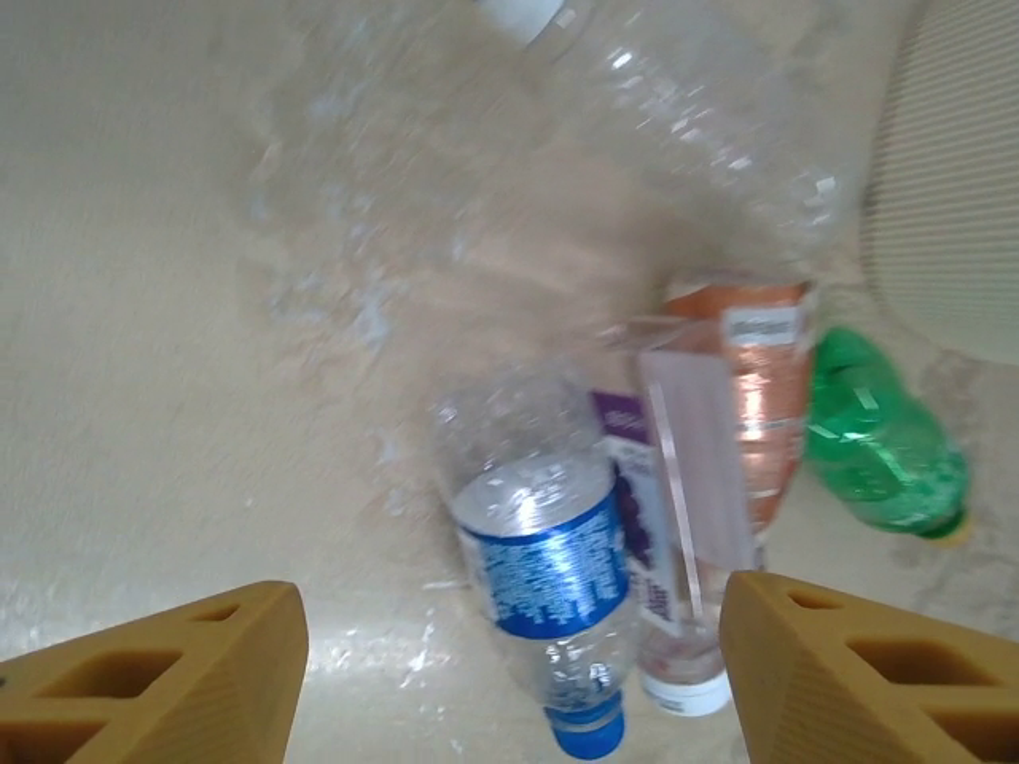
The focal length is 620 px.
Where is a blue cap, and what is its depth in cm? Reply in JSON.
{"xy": [589, 736], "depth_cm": 23.3}
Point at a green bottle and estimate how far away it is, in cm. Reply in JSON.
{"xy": [879, 449], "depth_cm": 27.4}
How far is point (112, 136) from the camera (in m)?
0.18
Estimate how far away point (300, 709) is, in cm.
22.2
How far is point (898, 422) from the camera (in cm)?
27.7
